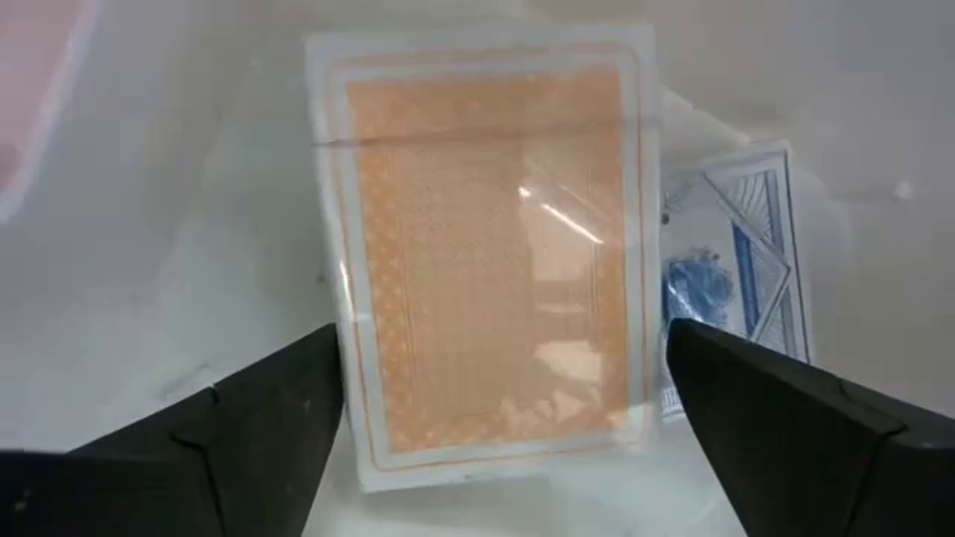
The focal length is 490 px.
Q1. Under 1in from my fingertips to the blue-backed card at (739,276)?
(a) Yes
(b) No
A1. b

